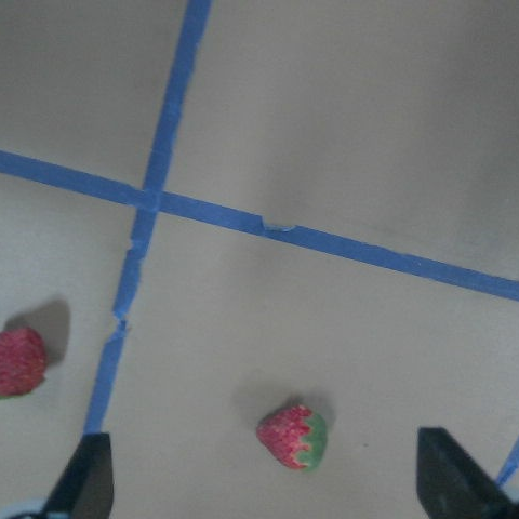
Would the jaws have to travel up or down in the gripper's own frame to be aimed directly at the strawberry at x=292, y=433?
down

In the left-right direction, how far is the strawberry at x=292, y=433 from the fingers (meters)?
right 0.021

